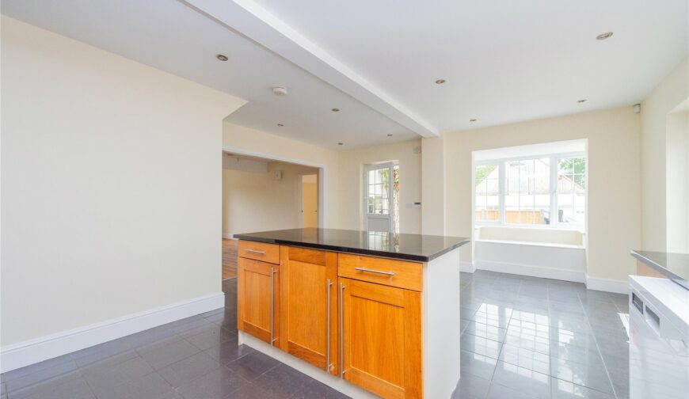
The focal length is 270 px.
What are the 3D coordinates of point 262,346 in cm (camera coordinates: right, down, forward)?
(-63, 113, 210)

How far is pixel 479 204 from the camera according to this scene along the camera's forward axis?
5.55 metres

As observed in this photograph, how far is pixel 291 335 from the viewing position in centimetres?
183

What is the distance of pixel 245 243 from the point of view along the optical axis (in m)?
2.17

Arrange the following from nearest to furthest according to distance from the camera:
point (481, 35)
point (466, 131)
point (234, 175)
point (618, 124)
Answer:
1. point (481, 35)
2. point (618, 124)
3. point (466, 131)
4. point (234, 175)

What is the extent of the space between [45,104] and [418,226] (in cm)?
507

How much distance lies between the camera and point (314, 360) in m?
1.71

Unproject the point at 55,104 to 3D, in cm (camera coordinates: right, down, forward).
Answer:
(-219, -72, 206)

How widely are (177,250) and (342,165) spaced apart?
13.8 ft

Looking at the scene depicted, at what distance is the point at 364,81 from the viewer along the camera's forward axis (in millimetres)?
2760

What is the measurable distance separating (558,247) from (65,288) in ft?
19.1

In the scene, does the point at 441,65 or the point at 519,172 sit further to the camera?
the point at 519,172

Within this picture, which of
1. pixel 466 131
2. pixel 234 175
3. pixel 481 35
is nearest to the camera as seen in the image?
pixel 481 35

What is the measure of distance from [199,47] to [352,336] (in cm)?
243

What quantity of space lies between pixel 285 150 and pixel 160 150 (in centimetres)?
258

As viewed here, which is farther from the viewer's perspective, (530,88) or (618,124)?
(618,124)

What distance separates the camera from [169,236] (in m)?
2.69

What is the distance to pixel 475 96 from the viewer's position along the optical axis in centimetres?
316

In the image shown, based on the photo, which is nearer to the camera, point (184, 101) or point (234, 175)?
point (184, 101)

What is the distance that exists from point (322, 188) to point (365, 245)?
4555 millimetres

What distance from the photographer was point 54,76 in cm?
205

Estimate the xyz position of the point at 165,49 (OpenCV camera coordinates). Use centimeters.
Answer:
(-146, -123, 222)

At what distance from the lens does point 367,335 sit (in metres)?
1.49
